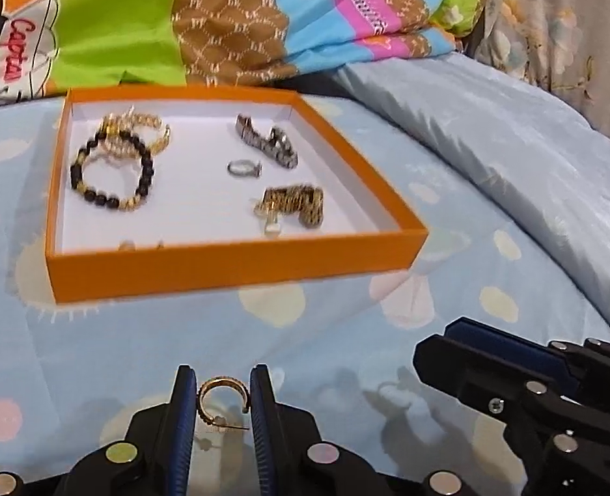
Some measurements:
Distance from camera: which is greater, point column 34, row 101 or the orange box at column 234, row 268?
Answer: point column 34, row 101
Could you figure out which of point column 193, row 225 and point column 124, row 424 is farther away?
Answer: point column 193, row 225
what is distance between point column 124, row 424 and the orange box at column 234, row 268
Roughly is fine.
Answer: approx. 9 cm
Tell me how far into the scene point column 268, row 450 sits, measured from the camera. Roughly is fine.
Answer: approx. 8 cm
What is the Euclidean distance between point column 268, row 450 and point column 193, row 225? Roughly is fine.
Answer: approx. 17 cm
